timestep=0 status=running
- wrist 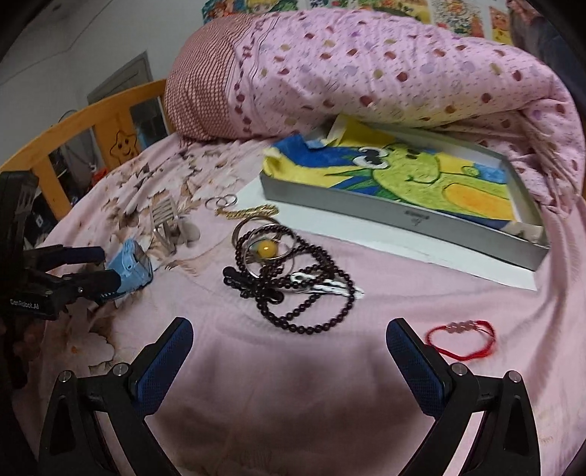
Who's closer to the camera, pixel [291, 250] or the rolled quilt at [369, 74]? Pixel [291, 250] is nearer the lens.
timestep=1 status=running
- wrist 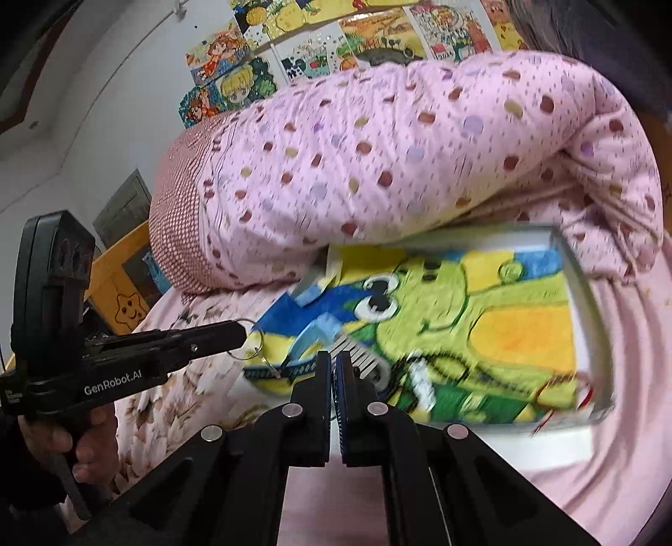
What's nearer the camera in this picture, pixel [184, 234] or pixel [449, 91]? Looks like pixel [449, 91].
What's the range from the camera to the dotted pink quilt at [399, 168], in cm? It's roughly 22.8 cm from the lens.
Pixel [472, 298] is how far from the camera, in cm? Depth: 25.2 cm.
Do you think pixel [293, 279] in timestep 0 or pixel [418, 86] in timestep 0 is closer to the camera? Pixel [293, 279] in timestep 0 is closest.
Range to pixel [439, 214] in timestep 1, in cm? Approximately 24.6 cm.
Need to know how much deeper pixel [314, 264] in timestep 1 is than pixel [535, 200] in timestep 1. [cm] I'd say 15.6 cm.
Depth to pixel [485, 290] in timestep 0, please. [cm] 14.6 cm, roughly.
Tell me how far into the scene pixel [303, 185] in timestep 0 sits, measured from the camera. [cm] I'd say 24.2 cm.
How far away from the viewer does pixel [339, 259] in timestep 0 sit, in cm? Close to 19.7 cm.
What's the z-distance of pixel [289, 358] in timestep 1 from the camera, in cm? The depth is 23.7 cm.
